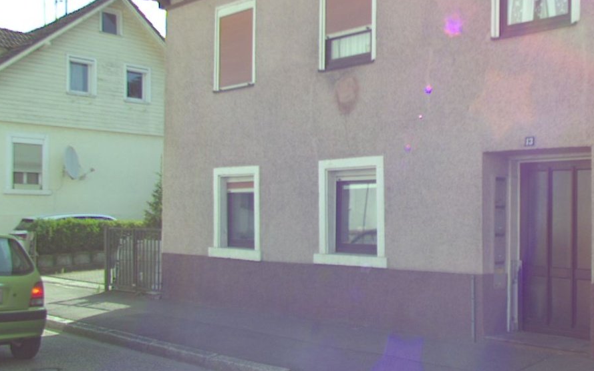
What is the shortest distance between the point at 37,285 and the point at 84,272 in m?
11.2

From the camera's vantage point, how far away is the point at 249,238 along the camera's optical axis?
455 inches

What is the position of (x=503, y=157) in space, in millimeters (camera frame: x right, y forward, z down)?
(2485, 7782, -328)

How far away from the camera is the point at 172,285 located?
1229cm

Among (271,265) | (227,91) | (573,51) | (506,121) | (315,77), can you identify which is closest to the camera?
(573,51)

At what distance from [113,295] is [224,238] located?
3366mm

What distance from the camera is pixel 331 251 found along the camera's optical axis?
949 cm

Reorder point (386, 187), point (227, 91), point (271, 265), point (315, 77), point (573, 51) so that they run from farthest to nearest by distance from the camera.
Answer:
point (227, 91) → point (271, 265) → point (315, 77) → point (386, 187) → point (573, 51)

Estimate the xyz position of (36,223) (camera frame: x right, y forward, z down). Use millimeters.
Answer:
(-6827, 18655, 1013)

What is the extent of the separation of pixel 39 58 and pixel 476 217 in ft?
58.6

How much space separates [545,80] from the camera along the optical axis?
7.06 meters

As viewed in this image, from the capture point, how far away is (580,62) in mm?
6763

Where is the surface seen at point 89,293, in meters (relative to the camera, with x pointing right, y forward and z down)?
(-4.14, 14.01, 2.14)

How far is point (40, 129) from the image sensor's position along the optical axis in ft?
71.9

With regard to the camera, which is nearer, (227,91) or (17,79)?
(227,91)

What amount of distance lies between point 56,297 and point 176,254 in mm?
4465

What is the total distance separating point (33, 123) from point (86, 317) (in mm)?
12367

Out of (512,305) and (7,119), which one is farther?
(7,119)

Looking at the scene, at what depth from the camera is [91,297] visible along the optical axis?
13489 mm

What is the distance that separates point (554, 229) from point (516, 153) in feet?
3.27

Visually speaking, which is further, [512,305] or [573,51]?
[512,305]

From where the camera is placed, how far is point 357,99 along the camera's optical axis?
9.06 m

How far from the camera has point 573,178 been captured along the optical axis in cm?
888
